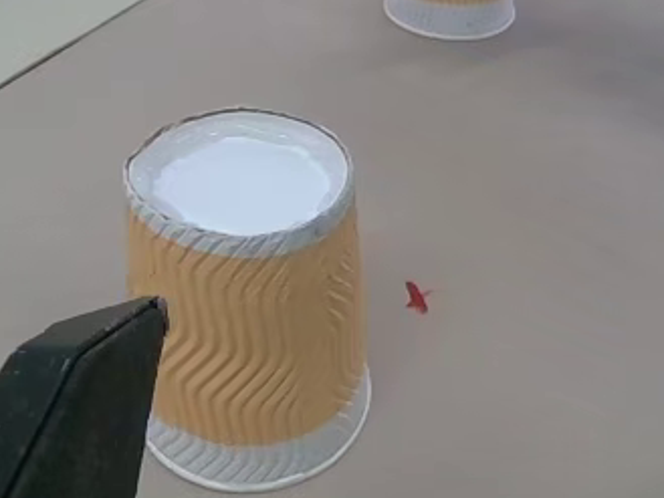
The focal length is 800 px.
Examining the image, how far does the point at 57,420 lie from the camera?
0.229 feet

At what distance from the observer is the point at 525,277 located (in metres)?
0.28

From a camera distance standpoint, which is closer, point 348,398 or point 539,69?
point 348,398

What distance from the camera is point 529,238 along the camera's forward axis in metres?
0.29

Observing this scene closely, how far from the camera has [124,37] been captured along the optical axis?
397mm

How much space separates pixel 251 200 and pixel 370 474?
0.289ft

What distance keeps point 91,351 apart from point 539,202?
0.830 ft

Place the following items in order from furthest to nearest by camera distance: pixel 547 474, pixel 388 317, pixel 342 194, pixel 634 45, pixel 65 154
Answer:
pixel 634 45
pixel 65 154
pixel 388 317
pixel 547 474
pixel 342 194

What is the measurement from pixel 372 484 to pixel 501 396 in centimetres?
5.0

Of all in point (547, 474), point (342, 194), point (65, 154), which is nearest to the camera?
point (342, 194)

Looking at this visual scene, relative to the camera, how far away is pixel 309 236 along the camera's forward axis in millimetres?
178

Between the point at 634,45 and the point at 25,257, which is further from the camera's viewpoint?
the point at 634,45

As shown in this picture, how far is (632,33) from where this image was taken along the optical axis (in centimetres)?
41.8

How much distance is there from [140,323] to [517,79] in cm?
31.6

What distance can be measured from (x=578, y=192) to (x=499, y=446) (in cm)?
12.9

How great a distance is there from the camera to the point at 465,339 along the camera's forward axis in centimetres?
25.6

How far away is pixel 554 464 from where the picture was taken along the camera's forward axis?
22.1 centimetres

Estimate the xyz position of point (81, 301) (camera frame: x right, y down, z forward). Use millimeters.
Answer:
(-82, 17, 264)

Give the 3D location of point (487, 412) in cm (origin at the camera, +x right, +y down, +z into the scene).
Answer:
(4.6, 4.9, 23.4)

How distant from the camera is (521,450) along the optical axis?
0.737 feet

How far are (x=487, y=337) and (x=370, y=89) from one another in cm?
15.4

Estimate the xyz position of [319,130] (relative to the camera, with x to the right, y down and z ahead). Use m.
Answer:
(-0.003, -0.029, 0.197)
